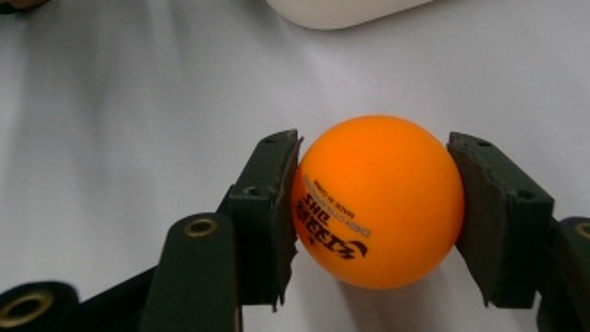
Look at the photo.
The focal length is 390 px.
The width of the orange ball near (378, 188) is 1.3 in.
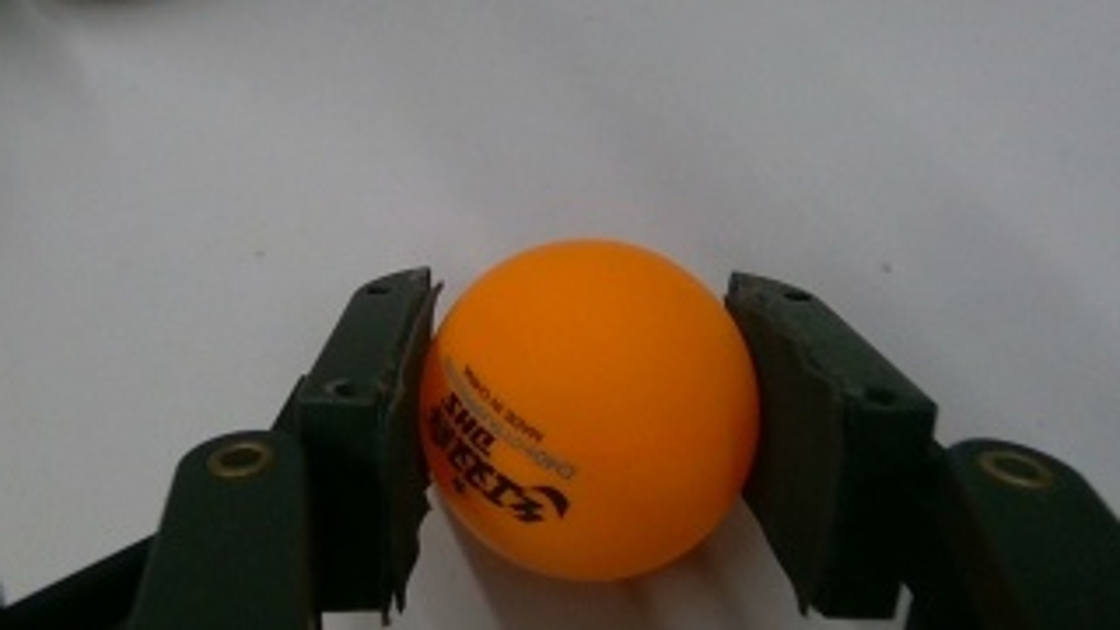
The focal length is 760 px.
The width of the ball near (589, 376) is 1.3 in.
